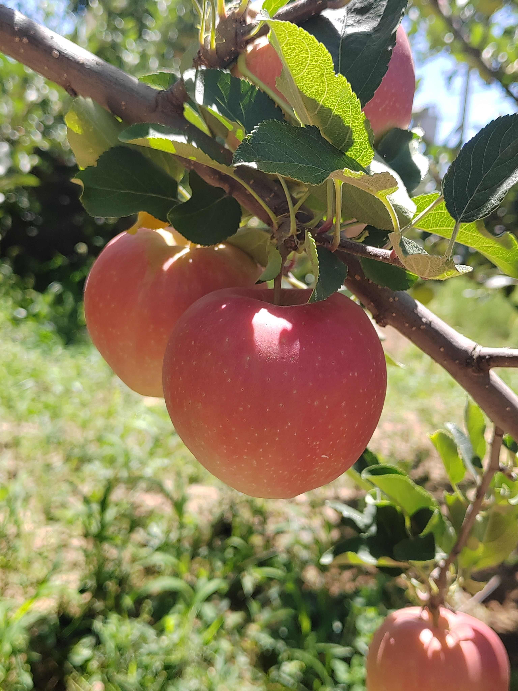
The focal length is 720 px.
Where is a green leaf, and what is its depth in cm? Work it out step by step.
Position in the image: (320, 90)
Edges: (272, 20), (367, 164)
Apparent size = √((367 − 272)² + (164 − 20)²) = 173 px
Physical size ≈ 5.6 cm
Depth = focal length × physical size / apparent size = 720 × 5.6 / 173 = 23.3 cm
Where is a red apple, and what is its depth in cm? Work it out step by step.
Position in the image: (275, 387)
Edges: (163, 373), (383, 404)
Apparent size = √((383 − 163)² + (404 − 373)²) = 222 px
Physical size ≈ 8.4 cm
Depth = focal length × physical size / apparent size = 720 × 8.4 / 222 = 27.2 cm
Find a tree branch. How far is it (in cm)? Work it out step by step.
Position in the image: (471, 515)
Edges: (435, 605), (503, 432)
Apparent size = √((503 − 435)² + (605 − 432)²) = 186 px
Physical size ≈ 10.6 cm
Depth = focal length × physical size / apparent size = 720 × 10.6 / 186 = 41.0 cm
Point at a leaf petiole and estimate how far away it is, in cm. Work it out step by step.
Position in the image: (289, 206)
Edges: (281, 175), (294, 235)
Apparent size = √((294 − 281)² + (235 − 175)²) = 61 px
Physical size ≈ 2.4 cm
Depth = focal length × physical size / apparent size = 720 × 2.4 / 61 = 28.3 cm
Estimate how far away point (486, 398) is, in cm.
31.1
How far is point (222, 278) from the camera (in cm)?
32.8
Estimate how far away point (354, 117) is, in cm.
23.5
